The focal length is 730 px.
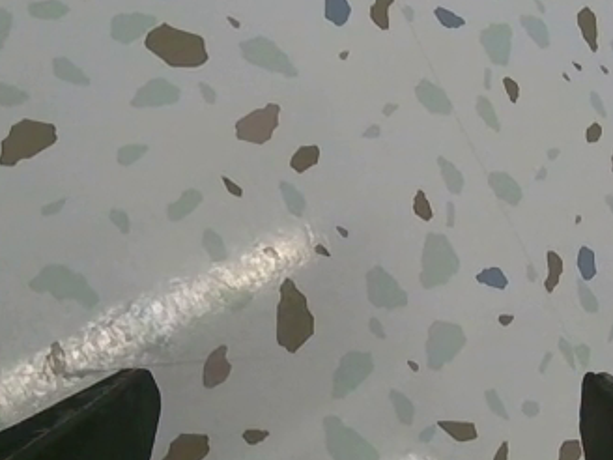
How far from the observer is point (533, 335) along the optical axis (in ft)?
0.976

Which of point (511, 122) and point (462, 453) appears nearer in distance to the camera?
point (462, 453)

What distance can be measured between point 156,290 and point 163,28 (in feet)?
0.304

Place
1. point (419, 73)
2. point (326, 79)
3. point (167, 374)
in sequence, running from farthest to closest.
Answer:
1. point (419, 73)
2. point (326, 79)
3. point (167, 374)

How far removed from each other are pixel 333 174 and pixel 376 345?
6.6 centimetres

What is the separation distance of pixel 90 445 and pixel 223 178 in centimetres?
14.9

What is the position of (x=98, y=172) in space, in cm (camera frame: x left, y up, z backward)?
(6.5, 1.8, -24.2)

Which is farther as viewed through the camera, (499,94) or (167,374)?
(499,94)

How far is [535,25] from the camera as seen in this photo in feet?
1.140

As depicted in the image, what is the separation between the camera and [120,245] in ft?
0.782

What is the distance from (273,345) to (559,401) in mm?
130

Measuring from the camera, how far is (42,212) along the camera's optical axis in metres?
0.232

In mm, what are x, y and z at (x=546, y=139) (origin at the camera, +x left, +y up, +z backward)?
(-112, 43, -331)

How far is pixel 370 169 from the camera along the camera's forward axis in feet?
0.935

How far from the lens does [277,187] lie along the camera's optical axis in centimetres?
26.7

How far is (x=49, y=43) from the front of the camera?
247mm

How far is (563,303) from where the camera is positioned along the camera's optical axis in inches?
12.17

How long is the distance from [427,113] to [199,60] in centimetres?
9.6

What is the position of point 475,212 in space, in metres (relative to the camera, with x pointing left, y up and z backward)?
(-0.071, 0.008, -0.302)

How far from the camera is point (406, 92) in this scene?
303mm

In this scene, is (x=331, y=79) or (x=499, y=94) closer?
(x=331, y=79)

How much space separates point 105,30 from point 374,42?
10.6 cm

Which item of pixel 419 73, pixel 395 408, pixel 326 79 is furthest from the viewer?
pixel 419 73
